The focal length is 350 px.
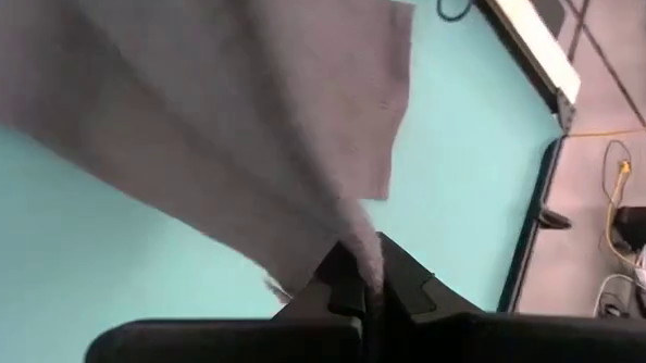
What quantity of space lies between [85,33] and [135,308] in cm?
19.6

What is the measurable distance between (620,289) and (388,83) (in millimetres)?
3220

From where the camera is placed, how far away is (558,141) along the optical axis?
58.2 centimetres

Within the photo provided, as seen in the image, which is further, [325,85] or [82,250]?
[325,85]

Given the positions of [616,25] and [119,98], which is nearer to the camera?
[119,98]

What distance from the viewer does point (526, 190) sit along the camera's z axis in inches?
21.36

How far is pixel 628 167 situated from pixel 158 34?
3.764 metres

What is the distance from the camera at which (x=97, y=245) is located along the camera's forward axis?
0.249 m

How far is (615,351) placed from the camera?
3.4cm

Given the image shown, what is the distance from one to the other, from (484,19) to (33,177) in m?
0.566

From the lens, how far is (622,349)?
0.034 m

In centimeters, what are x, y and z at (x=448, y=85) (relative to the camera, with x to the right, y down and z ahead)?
(16.6, -12.7, 46.6)

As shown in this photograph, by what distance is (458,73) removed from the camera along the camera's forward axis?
1.571 ft

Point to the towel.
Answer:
(224, 120)

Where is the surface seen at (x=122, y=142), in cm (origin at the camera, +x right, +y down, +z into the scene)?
(-14.5, -2.8, 25.7)

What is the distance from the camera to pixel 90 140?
0.250m

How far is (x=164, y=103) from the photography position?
0.258 m
